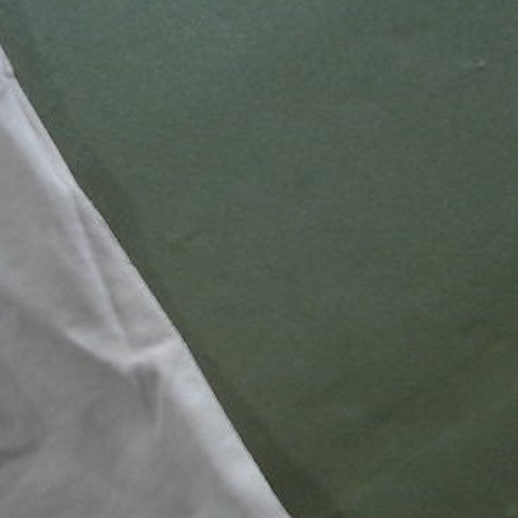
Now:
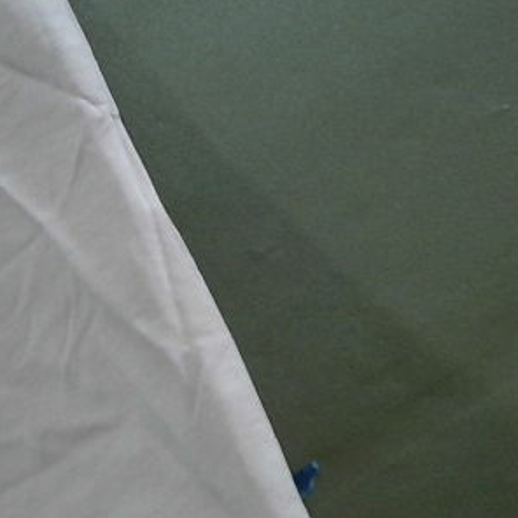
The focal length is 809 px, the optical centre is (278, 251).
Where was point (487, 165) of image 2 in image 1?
[459, 135]
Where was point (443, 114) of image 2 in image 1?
[406, 72]
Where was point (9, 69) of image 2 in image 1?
out of view
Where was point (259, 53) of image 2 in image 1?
out of view
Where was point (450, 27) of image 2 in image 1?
out of view
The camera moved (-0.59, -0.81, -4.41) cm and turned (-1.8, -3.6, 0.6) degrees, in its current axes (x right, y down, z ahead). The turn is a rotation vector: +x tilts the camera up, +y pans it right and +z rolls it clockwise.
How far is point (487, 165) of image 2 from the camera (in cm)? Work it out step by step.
Same point in image 1: (459, 135)
Lens distortion: small
With the camera's turn undone = (459, 135) rotated by (1.8, 3.6, -0.6) degrees = (513, 105)
Parallax in y = 105 - 165 = -60 px
Pixels from centre = 105 - 251 = -146 px
Depth = (focal length · move down - pixels from centre · move ahead) / parallax = (809 · (-0.81) - (-146) · (-4.41)) / (-60) = (-655.29 - 643.86) / (-60) = -1299.15 / (-60) = 21.7 cm
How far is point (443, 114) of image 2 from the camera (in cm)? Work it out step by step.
Same point in image 1: (406, 72)
Lens distortion: small
With the camera's turn undone = (406, 72) rotated by (1.8, 3.6, -0.6) degrees = (458, 41)
Parallax in y = 41 - 114 = -73 px
Pixels from centre = 41 - 251 = -210 px
Depth = (focal length · move down - pixels from centre · move ahead) / parallax = (809 · (-0.81) - (-210) · (-4.41)) / (-73) = (-655.29 - 926.1) / (-73) = -1581.39 / (-73) = 21.7 cm
